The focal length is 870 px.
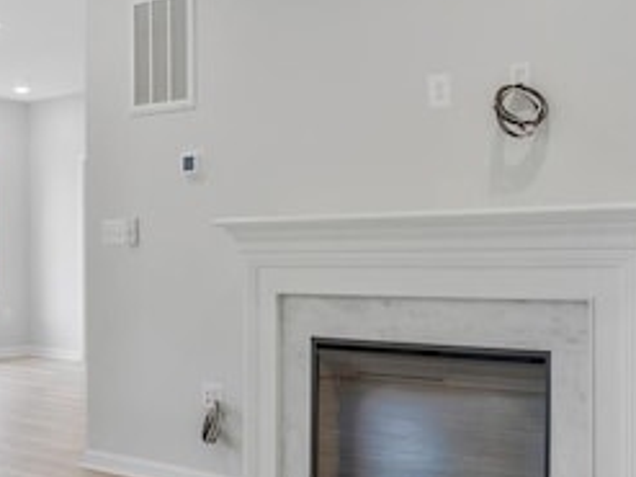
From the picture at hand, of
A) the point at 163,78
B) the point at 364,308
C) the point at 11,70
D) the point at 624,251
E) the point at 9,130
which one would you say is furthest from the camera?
the point at 9,130

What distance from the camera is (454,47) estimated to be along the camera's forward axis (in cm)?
328

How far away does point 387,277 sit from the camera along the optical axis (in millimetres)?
3093

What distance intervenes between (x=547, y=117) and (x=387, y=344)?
97cm

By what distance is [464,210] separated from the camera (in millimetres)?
3095

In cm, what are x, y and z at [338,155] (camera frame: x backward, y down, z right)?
(-356, -34, 8)

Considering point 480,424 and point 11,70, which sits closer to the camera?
point 480,424

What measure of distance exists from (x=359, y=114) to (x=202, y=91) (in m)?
0.84

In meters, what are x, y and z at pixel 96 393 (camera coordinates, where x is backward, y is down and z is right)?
(-4.31, 0.77, -1.11)

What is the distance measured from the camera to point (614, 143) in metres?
2.99

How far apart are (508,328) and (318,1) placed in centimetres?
159

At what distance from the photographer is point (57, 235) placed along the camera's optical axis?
892 centimetres

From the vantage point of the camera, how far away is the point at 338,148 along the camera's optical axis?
3564mm

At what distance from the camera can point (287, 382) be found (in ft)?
11.0

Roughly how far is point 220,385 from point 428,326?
1.22m

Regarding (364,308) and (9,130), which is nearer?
(364,308)

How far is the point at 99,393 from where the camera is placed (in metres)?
4.30

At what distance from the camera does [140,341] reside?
414 centimetres

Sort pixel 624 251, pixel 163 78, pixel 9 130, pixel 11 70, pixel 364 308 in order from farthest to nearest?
pixel 9 130 → pixel 11 70 → pixel 163 78 → pixel 364 308 → pixel 624 251

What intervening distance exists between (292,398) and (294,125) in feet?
3.74

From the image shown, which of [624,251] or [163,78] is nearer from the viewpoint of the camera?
[624,251]

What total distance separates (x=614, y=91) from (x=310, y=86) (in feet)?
3.99

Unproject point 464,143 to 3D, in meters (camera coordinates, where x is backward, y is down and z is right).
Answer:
(-3.25, -0.35, 0.53)
